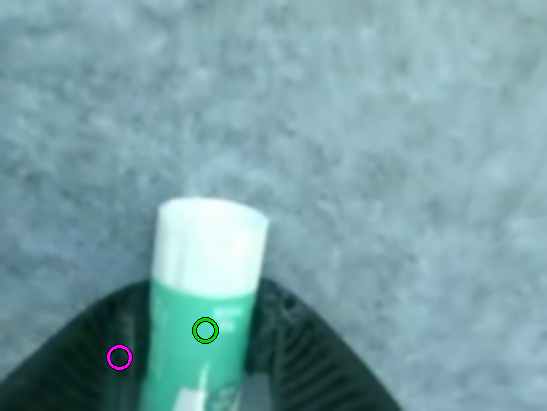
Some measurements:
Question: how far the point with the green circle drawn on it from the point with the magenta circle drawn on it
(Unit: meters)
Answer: Around 0.016 m.

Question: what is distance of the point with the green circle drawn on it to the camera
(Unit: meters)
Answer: Approximately 0.106 m.

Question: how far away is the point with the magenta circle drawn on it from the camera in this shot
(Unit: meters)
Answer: I'd estimate 0.103 m.

